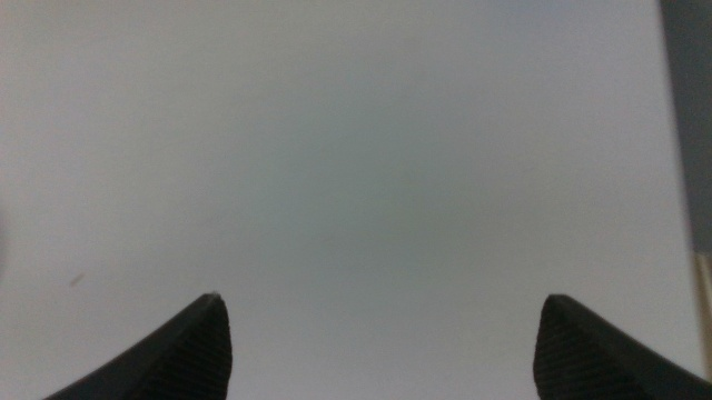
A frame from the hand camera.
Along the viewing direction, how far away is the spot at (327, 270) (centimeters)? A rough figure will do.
I'd say 30 centimeters.

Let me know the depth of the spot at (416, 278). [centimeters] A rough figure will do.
It's 30 centimeters away.

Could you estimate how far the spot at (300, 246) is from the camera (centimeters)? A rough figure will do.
It's 31 centimeters away.

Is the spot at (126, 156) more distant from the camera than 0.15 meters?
Yes.

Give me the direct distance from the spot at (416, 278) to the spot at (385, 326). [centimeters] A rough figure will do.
Around 3 centimeters, point to point.

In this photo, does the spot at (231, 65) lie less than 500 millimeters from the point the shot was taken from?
Yes.

